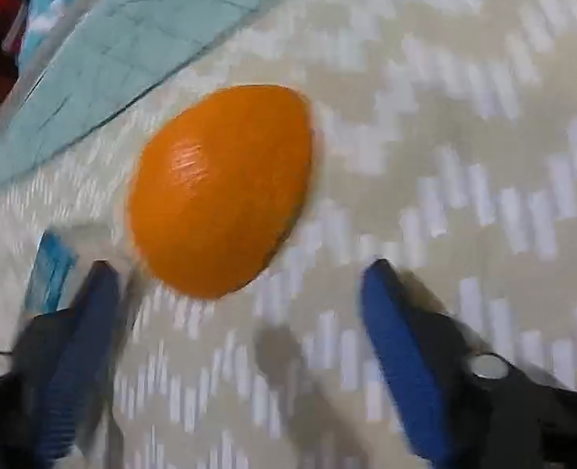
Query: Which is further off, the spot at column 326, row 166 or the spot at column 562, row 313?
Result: The spot at column 326, row 166 is farther.
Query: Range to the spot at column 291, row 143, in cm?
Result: Close to 15.0 cm.
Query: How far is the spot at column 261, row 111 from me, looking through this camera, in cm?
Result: 14.5 cm or so.
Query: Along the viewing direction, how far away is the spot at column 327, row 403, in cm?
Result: The spot at column 327, row 403 sits about 13.4 cm away.
